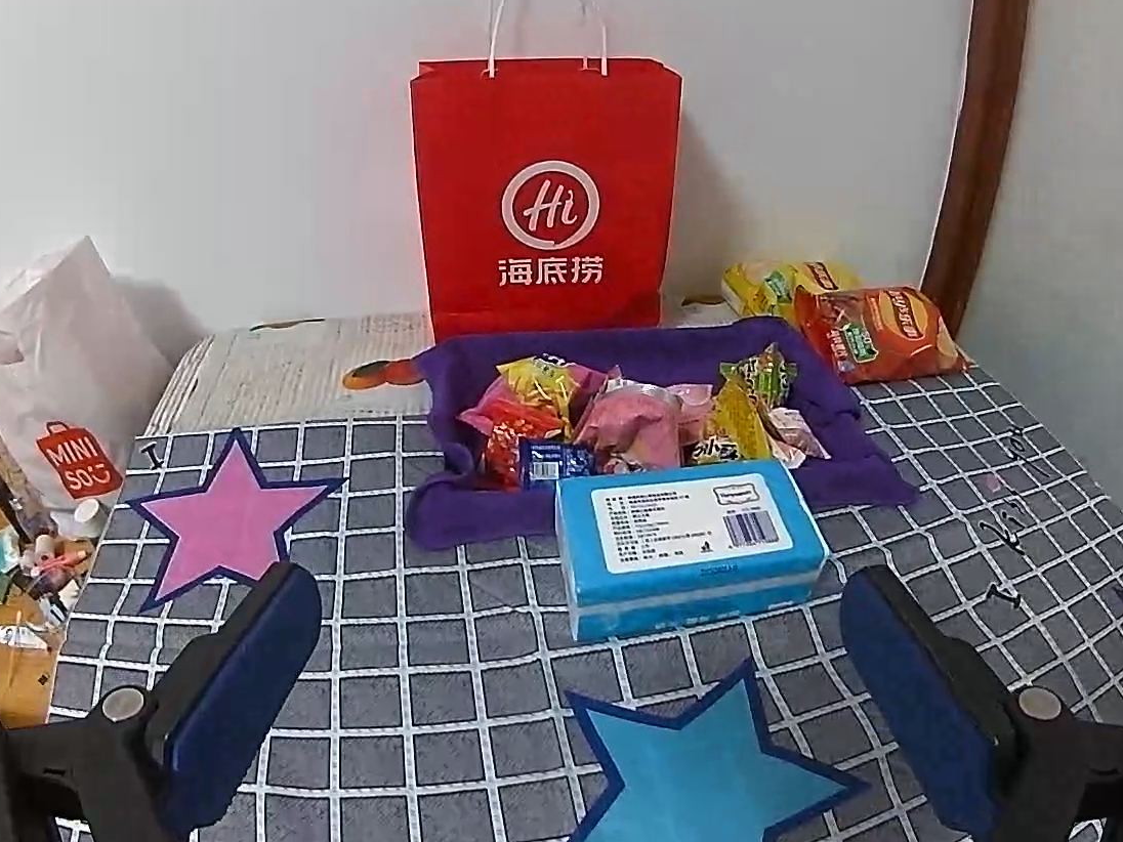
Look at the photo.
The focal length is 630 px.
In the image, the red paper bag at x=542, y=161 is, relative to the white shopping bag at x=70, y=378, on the right.
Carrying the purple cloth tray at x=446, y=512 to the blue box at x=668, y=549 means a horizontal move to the right in the frame.
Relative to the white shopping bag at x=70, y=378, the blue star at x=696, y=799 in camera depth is closer.
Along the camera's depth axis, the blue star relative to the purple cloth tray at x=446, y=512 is closer.
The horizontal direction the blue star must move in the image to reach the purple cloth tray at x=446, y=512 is left.
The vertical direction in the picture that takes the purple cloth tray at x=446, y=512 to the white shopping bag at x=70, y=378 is up.
